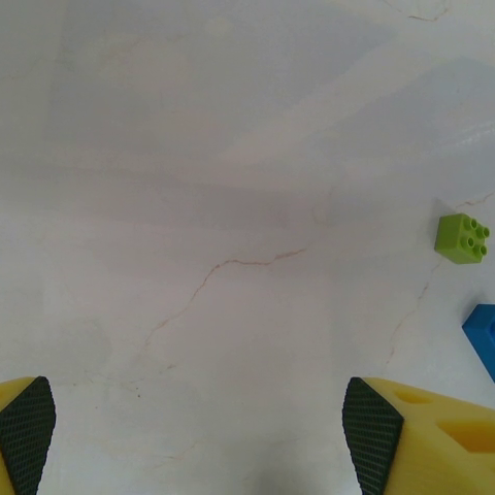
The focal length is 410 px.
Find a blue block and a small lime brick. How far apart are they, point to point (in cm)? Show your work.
Blue block: at (493, 344), depth ≈ 32.2 cm
Small lime brick: at (463, 237), depth ≈ 31.9 cm
Gap in the image plane ≈ 9.0 cm
Depth gap = 32.2 - 31.9 = 0.3 cm
Straight-line distance = sqrt(gap in the image plane^2 + depth gap^2) = sqrt(9.0^2 + 0.3^2) = 9.0 cm
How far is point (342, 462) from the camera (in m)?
0.272
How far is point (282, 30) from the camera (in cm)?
29.2
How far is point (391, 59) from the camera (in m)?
0.336
